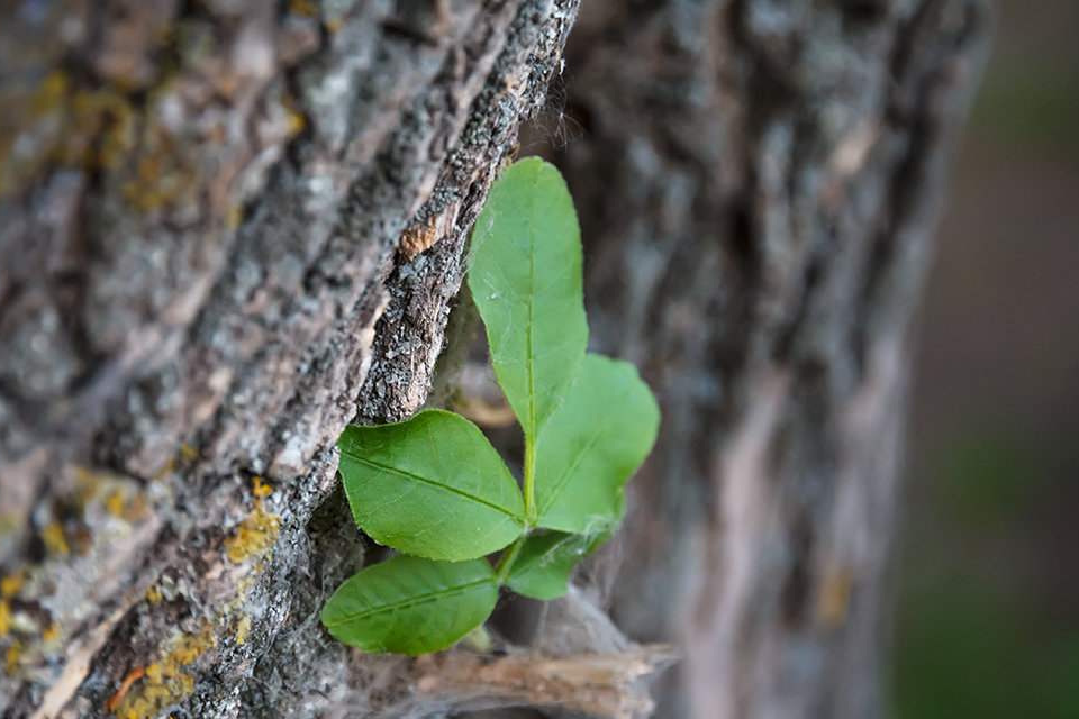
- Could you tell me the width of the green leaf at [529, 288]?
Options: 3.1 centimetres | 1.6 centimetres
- 1.6 centimetres
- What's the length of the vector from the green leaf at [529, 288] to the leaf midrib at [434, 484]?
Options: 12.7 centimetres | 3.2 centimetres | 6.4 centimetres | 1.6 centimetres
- 3.2 centimetres
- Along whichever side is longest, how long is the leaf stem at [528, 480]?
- 1.4 centimetres
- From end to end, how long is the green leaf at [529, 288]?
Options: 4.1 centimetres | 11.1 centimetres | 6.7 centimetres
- 4.1 centimetres
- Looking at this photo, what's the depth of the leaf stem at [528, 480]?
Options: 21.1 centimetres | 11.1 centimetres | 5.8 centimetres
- 21.1 centimetres
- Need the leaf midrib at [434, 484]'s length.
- 2.8 centimetres
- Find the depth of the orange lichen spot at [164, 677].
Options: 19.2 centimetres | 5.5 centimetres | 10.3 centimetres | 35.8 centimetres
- 19.2 centimetres
